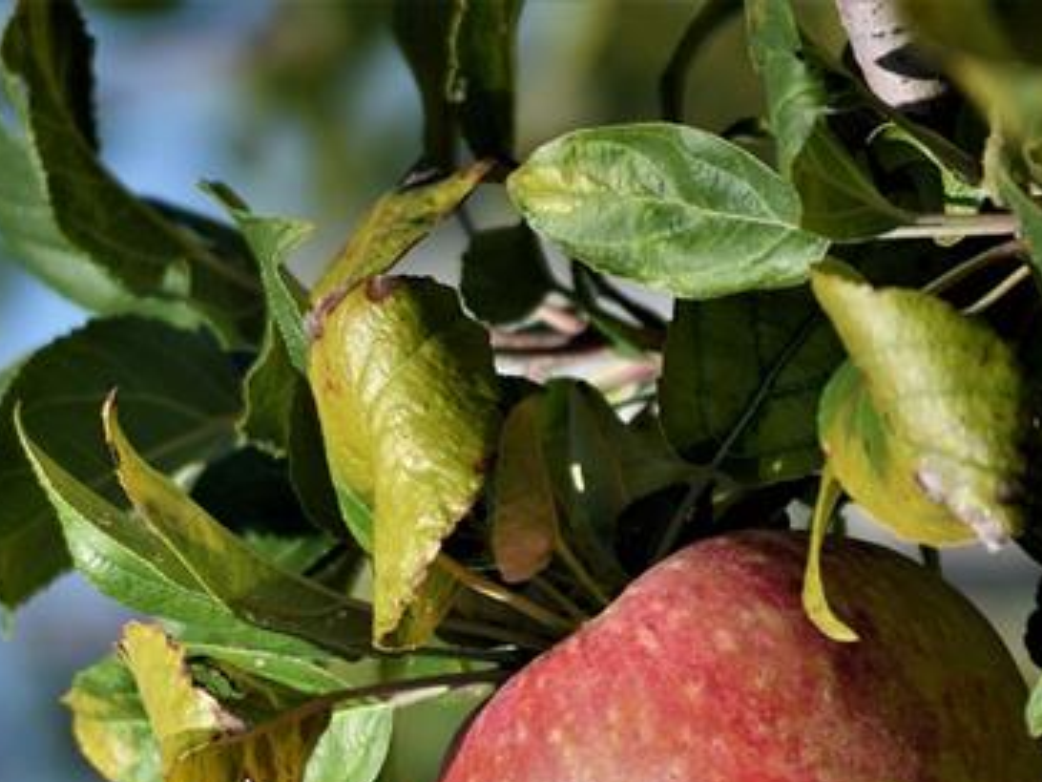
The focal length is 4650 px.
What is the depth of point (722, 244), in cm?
56.2
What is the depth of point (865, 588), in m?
0.573
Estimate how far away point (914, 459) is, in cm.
53.4
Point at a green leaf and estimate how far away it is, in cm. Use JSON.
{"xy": [405, 433], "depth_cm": 54.4}
